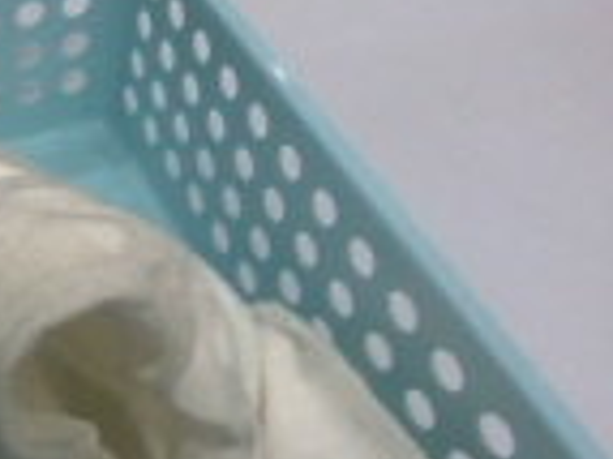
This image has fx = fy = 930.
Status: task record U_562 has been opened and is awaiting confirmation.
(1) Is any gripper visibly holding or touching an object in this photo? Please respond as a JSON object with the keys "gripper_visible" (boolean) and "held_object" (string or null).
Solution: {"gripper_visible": false, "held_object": null}
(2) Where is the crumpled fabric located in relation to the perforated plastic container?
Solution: Inside the container
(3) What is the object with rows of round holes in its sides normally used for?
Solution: It is normally used for storing or carrying items.
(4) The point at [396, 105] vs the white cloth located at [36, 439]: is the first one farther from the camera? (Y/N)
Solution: Y
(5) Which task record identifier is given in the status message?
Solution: U_562
